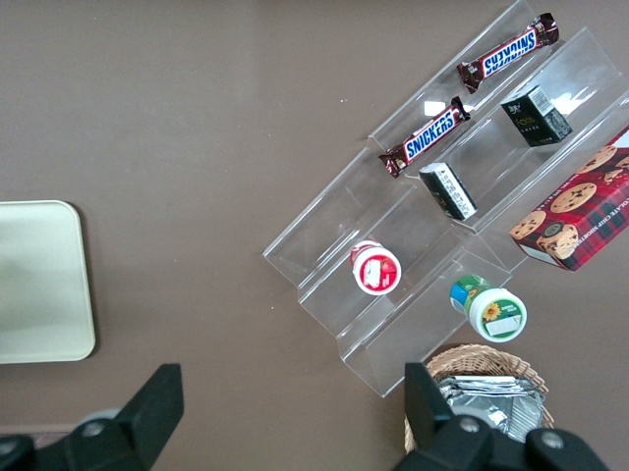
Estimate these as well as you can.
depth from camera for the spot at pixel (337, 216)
Around 60.3 centimetres
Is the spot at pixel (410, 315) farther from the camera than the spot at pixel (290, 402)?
No
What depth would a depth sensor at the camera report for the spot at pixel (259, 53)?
Around 57.2 centimetres
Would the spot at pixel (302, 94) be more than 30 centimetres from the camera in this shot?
Yes
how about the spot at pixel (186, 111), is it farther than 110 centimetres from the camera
No
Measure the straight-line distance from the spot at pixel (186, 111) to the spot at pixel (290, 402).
Around 49.1 centimetres
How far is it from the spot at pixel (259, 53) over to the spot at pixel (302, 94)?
Around 8.4 centimetres
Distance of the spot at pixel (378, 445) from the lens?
Around 66.3 centimetres
